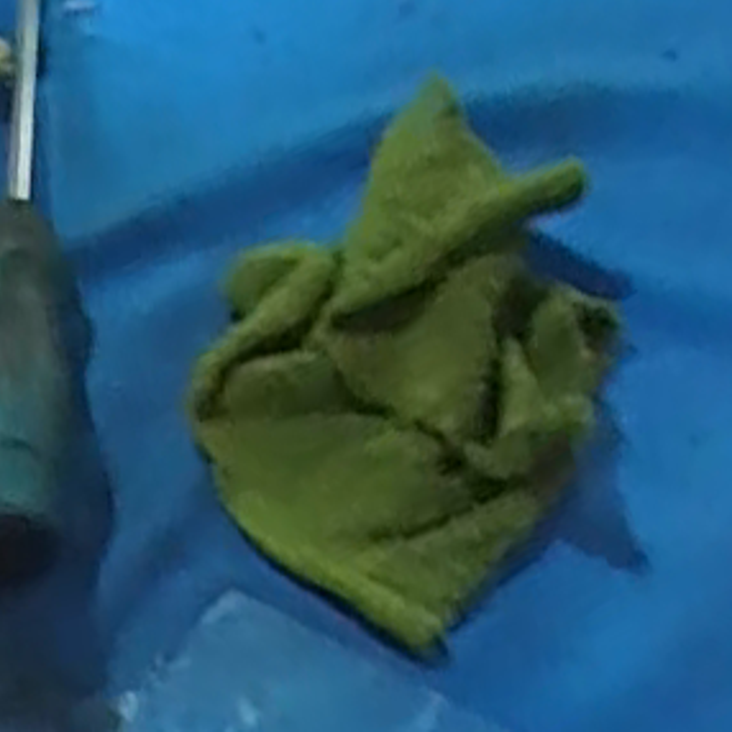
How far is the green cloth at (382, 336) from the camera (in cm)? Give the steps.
Edges: (578, 161), (305, 584)
Physical size ≈ 11.9 cm
Apparent size = √((578 - 305)² + (584 - 161)²) = 503 px
Focal length ≈ 1550 px
Distance = focal length × physical size / apparent size = 1550 × 11.9 / 503 = 36.7 cm
